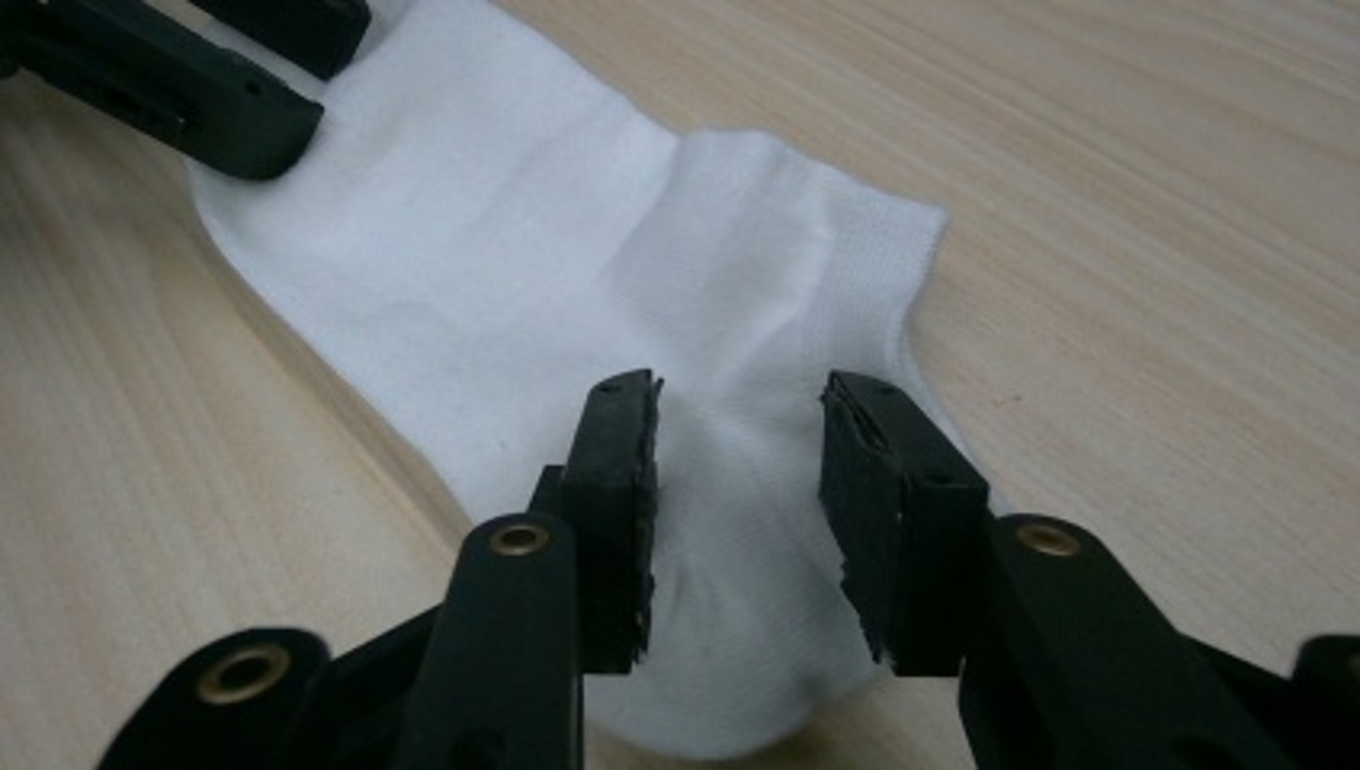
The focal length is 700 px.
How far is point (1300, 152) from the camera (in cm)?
14.2
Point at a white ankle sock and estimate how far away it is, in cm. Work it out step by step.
Pixel: (508, 248)
Opposite edges: (447, 479), (834, 172)
Size in pixels = √((834 - 447)² + (479 - 172)²) = 494 px
Physical size ≈ 8.2 cm
Distance from the camera = focal length × physical size / size in pixels = 700 × 8.2 / 494 = 11.6 cm
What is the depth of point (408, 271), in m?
0.128
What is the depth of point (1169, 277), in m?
0.130
